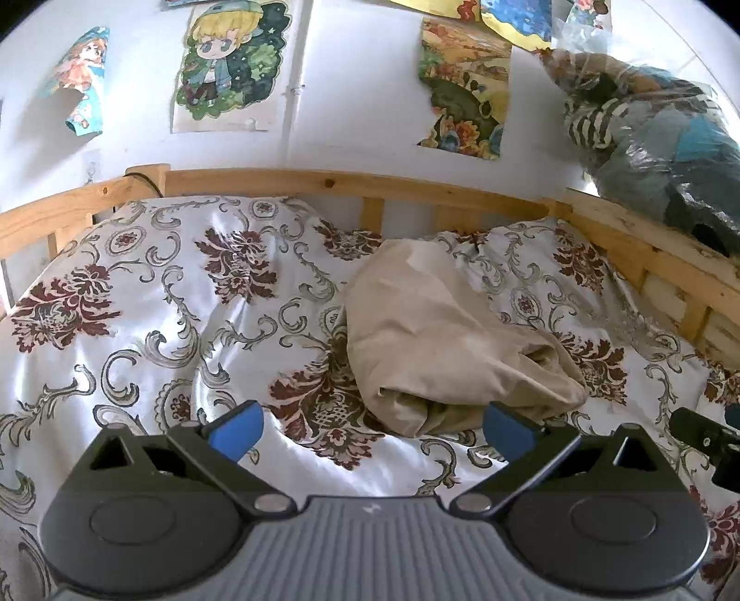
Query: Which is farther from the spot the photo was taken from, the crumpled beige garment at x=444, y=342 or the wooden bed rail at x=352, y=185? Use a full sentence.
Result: Between the crumpled beige garment at x=444, y=342 and the wooden bed rail at x=352, y=185, the more distant from the lens is the wooden bed rail.
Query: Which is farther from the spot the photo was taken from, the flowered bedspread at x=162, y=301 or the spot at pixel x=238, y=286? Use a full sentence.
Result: Between the flowered bedspread at x=162, y=301 and the spot at pixel x=238, y=286, the more distant from the lens is the spot at pixel x=238, y=286.
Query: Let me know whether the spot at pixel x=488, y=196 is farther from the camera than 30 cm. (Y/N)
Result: Y
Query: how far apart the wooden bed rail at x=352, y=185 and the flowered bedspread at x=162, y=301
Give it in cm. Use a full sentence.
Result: In the real scene, the wooden bed rail at x=352, y=185 and the flowered bedspread at x=162, y=301 are separated by 51.2 cm, point to point.
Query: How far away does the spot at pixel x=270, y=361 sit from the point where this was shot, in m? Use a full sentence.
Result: The spot at pixel x=270, y=361 sits 0.416 m from the camera.
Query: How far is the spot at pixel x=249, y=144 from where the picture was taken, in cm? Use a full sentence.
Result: The z-distance from the camera to the spot at pixel x=249, y=144 is 70.4 cm.
